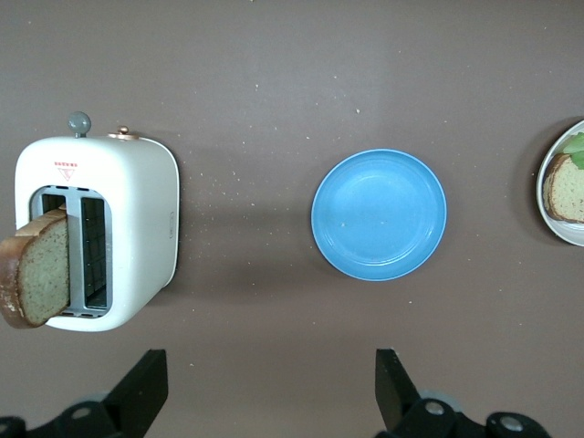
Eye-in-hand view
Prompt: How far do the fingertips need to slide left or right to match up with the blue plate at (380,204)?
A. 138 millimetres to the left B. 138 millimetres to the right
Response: B

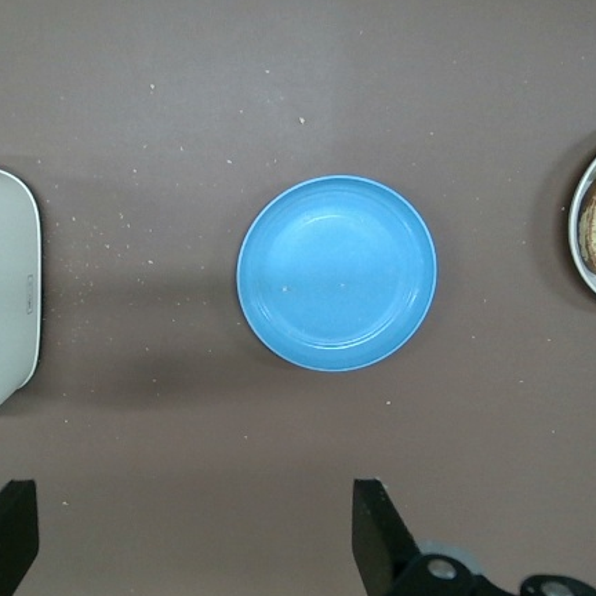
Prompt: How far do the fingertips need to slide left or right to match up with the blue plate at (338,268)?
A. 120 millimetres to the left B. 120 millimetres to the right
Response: B

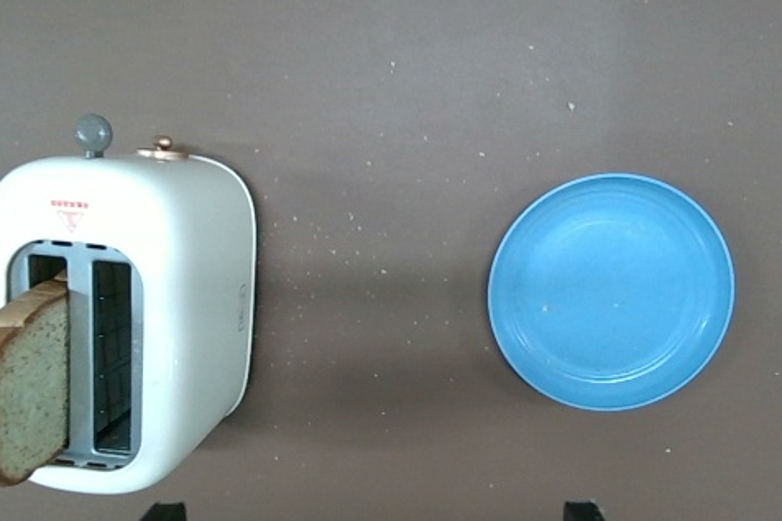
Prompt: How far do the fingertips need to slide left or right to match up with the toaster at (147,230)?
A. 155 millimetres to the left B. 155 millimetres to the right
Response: A

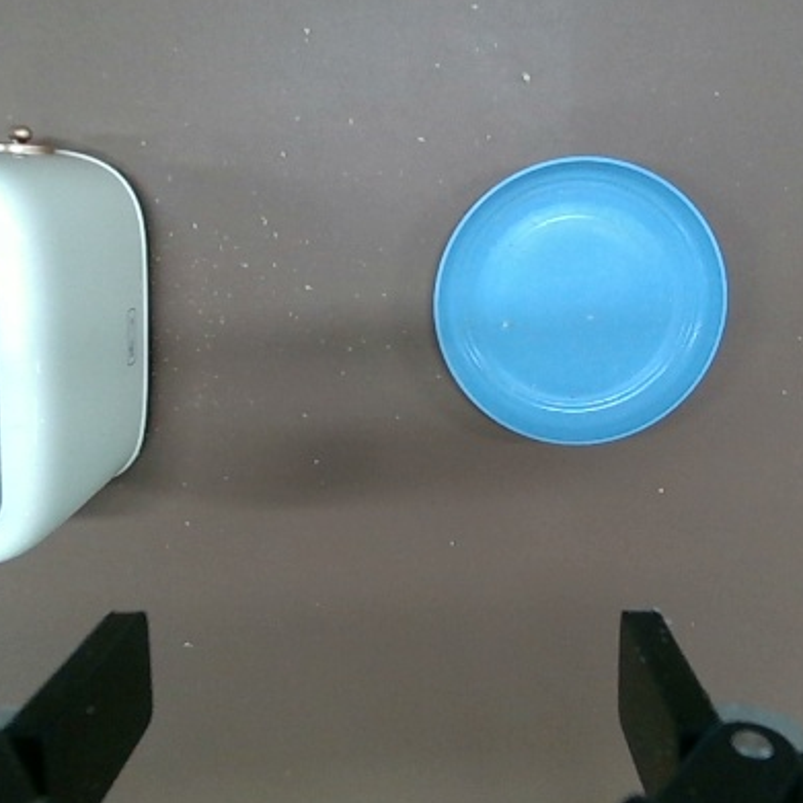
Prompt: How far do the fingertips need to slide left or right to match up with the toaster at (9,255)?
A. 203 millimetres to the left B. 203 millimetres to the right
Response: A

